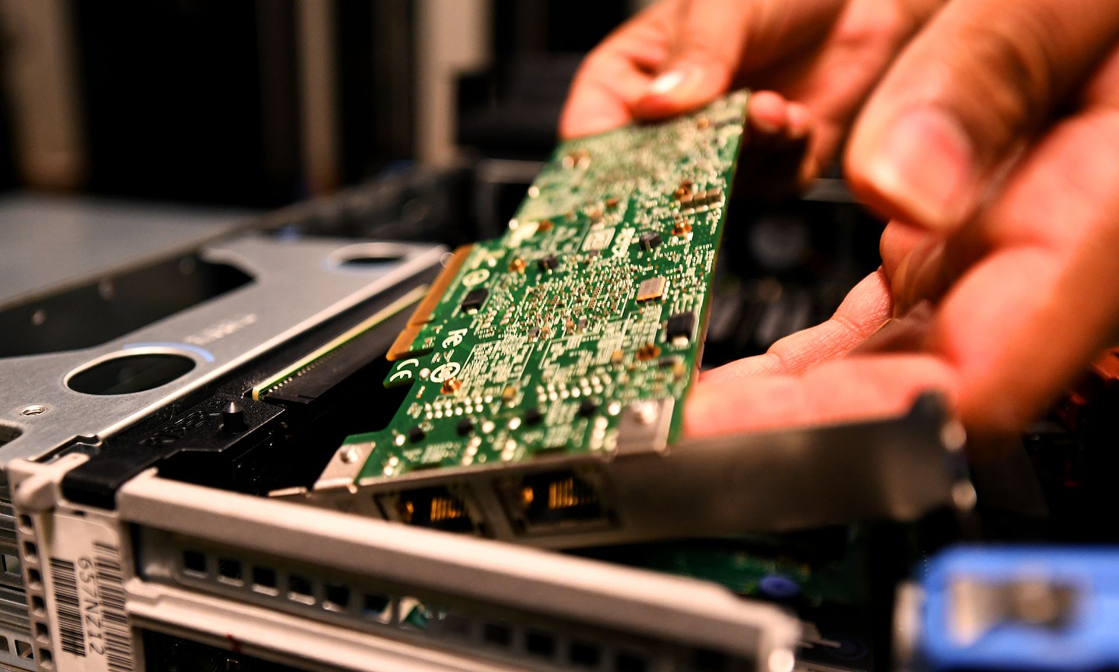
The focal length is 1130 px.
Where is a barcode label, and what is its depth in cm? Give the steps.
Position in the image: (67, 606)
Opposite edges: (59, 559), (75, 654)
Apparent span = √((75 − 59)² + (654 − 559)²) = 96 px
True span ≈ 1.5 cm
Distance from the camera = focal length × true span / apparent span = 1130 × 1.5 / 96 = 17.7 cm
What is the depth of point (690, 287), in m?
0.192
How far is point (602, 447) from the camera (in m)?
0.159
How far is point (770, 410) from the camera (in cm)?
16.0
